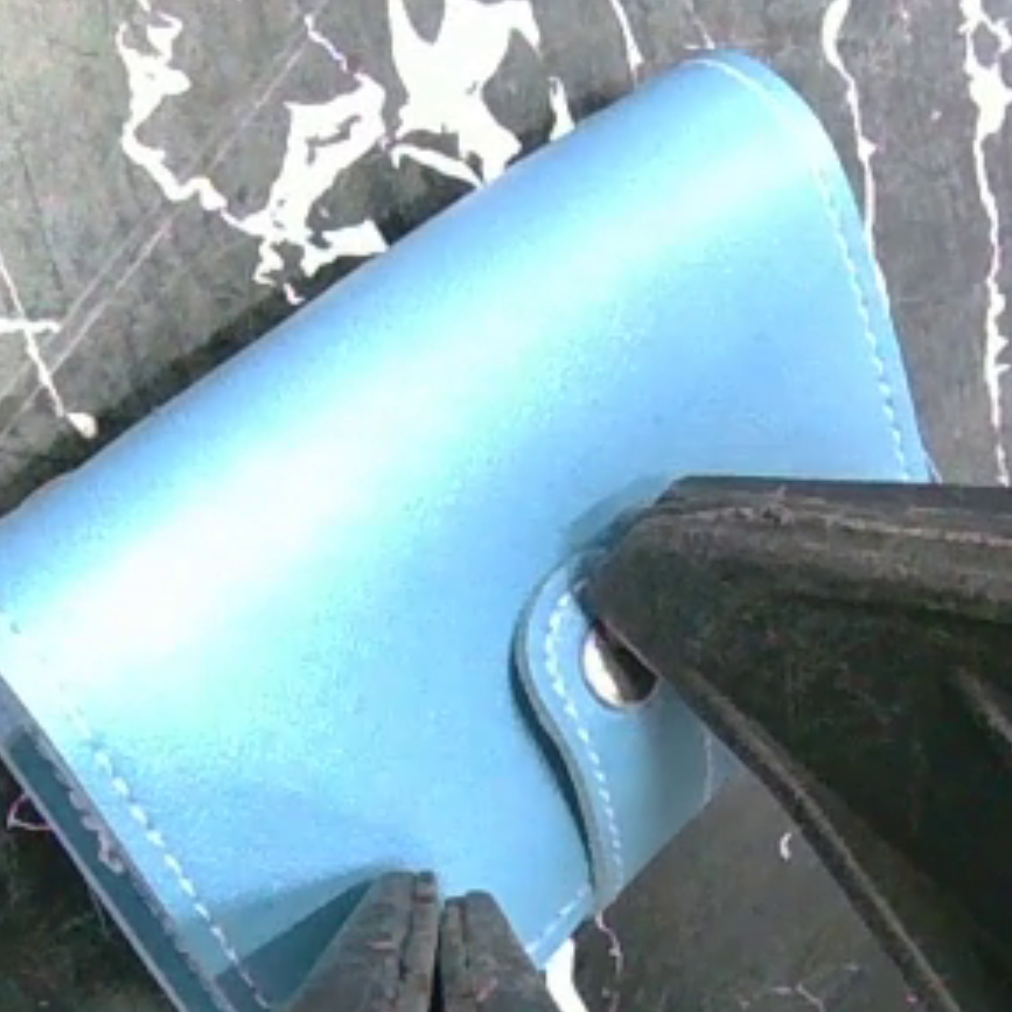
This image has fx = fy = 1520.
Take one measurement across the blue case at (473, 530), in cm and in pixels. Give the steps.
Actual span ≈ 6.8 cm
Edges: (315, 303), (677, 824)
Span in the image = √((677 − 315)² + (824 − 303)²) = 634 px
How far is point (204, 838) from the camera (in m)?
0.133
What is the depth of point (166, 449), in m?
0.131
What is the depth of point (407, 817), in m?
0.146
